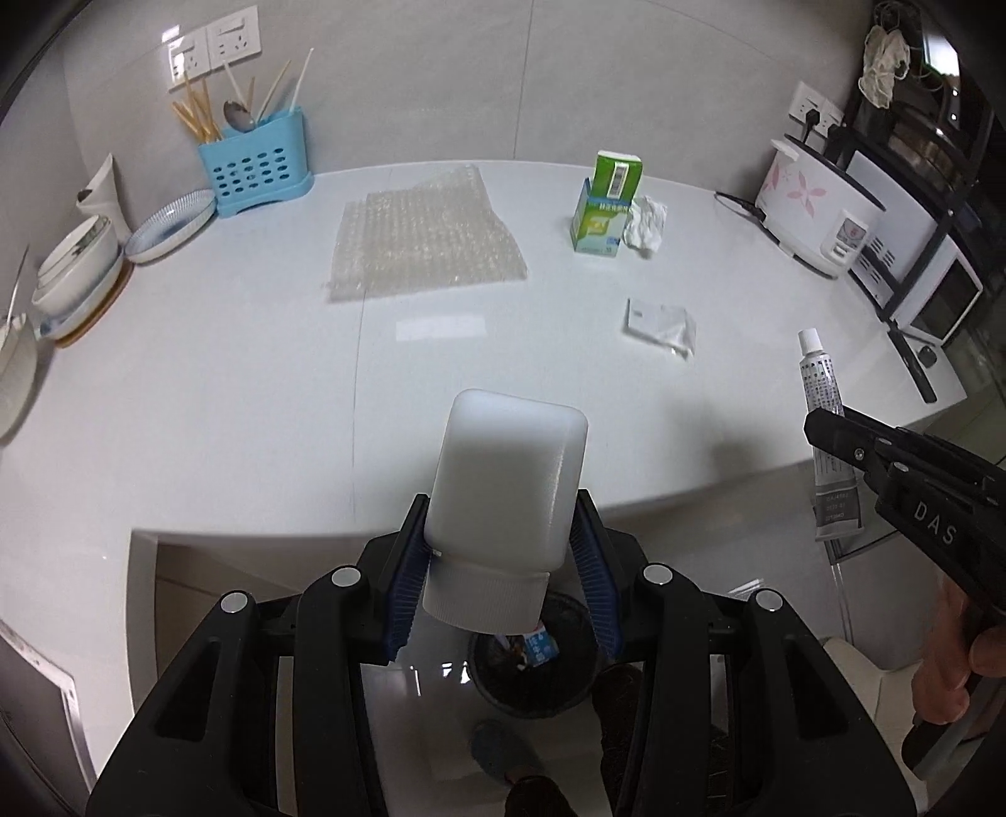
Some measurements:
If fog creeps into the image from the bottom edge, which of the white plastic bottle seen at column 509, row 491 or the crumpled tissue is swallowed first? the white plastic bottle
Measuring in pixels up from the bottom edge of the photo, is the white plastic bottle seen at column 509, row 491 at a greater height than the crumpled tissue? no
In an unaltered print of this photo, which half, right or left, should you tell a friend to check for the part of the blue utensil holder seen at column 254, row 167? left
Which way should the blue utensil holder seen at column 254, row 167 slide to reach the farther side edge of the photo, right or left? right
